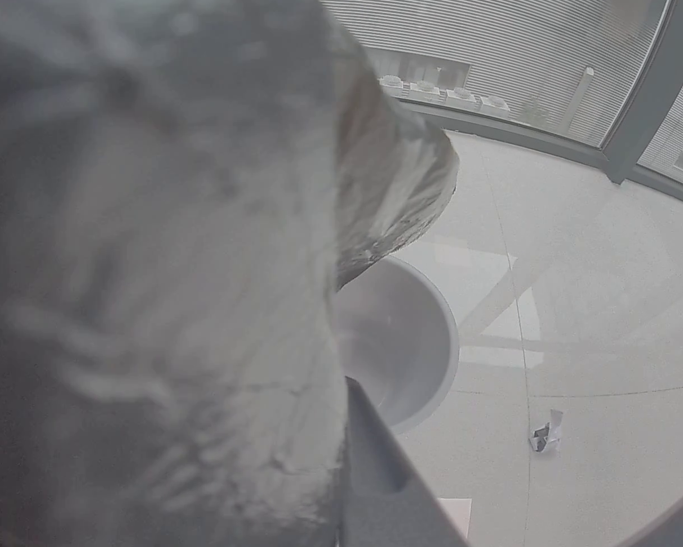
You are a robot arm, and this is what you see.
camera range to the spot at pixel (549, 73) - 75.8 cm
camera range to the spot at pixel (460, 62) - 80.5 cm
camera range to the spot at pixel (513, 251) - 64.7 cm
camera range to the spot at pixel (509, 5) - 62.5 cm
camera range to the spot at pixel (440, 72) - 84.0 cm
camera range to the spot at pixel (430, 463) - 42.8 cm
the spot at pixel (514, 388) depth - 48.5 cm
